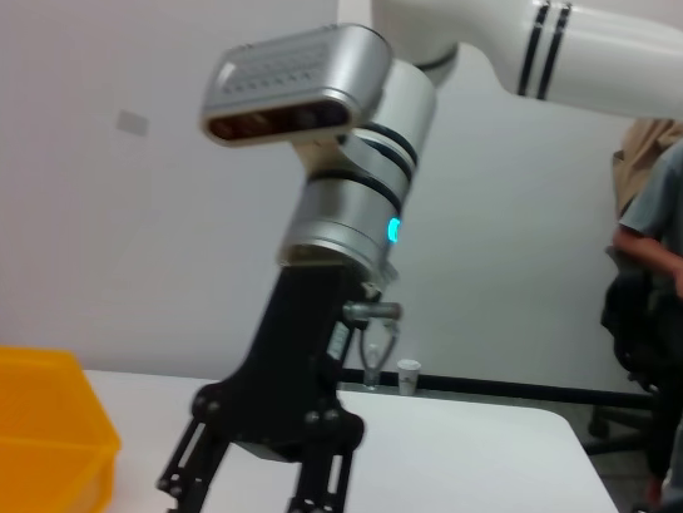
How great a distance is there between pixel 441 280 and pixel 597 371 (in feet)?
2.162

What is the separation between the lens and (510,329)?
8.901 feet

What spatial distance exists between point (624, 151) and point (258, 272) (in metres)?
1.945

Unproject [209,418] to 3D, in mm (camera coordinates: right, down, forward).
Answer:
(-65, 80, 375)

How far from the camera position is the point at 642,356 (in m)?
2.215

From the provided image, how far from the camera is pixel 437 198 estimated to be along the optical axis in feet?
8.530

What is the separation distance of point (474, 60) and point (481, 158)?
0.316 m

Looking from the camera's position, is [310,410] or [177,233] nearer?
[310,410]

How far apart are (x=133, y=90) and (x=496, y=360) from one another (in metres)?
2.180

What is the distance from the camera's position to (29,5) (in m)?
0.765

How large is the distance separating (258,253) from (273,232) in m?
0.028

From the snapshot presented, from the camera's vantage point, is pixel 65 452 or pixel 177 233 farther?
pixel 177 233

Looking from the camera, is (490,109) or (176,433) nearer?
(176,433)

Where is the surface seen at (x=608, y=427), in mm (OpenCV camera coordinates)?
(943, 604, 2702)

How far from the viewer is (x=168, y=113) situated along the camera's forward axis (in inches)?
30.87

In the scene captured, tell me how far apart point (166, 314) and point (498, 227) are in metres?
1.943

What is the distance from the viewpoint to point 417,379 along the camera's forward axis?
2.848 metres

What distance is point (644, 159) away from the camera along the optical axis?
2.391 m

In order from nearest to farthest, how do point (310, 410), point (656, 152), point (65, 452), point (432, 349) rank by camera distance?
point (310, 410) → point (65, 452) → point (656, 152) → point (432, 349)

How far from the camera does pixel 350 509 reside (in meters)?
0.554

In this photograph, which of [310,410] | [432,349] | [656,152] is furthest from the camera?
[432,349]

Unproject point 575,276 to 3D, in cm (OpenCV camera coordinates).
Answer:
(81.2, 7.0, 265.2)

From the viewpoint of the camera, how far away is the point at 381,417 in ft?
2.370
